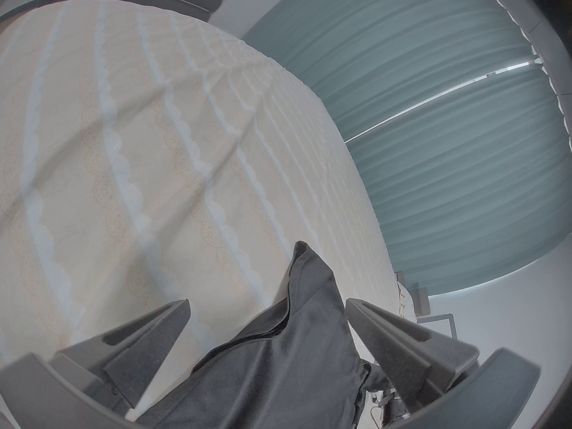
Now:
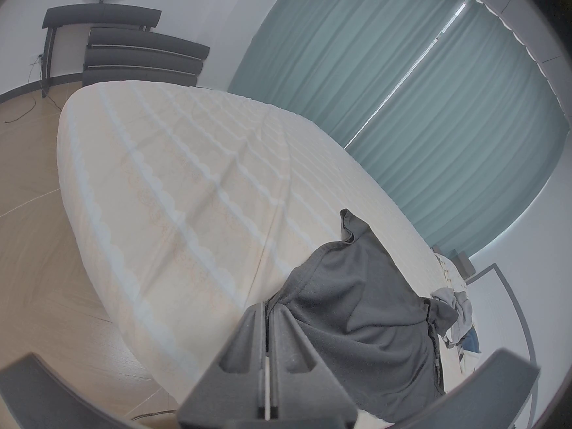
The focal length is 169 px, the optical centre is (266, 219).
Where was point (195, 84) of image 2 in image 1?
[203, 19]
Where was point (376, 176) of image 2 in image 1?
[369, 182]
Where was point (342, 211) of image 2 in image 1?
[300, 244]
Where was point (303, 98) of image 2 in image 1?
[320, 70]
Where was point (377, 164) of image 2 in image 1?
[375, 170]
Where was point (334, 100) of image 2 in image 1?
[354, 85]
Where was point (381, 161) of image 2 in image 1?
[381, 169]
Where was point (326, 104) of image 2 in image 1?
[344, 86]
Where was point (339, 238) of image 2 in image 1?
[269, 302]
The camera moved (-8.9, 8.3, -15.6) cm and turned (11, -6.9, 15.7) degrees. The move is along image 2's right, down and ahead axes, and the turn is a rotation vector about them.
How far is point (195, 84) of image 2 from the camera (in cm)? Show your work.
In image 1: (203, 19)
Lens distortion: too large to triangulate
Depth by eye ≈ 151.5 cm
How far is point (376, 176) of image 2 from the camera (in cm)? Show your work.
In image 1: (369, 182)
Lens distortion: too large to triangulate
Depth by eye ≈ 136.4 cm
